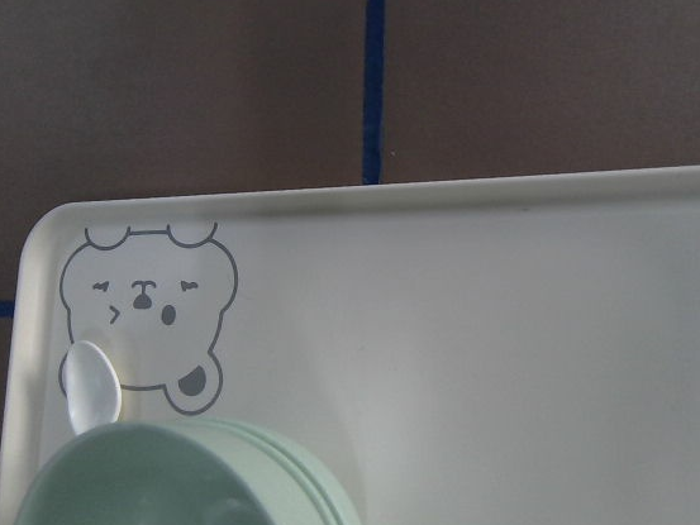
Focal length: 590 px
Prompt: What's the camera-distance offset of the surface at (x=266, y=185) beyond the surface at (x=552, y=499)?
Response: 65 millimetres

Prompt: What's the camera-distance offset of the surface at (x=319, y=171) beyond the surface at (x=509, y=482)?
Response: 50 millimetres

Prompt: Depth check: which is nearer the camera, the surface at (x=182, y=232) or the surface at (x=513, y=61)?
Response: The surface at (x=513, y=61)

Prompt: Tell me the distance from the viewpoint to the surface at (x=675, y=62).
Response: 247 millimetres

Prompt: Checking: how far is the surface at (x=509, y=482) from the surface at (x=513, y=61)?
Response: 187 millimetres

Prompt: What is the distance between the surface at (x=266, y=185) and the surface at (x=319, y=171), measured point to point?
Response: 30 millimetres

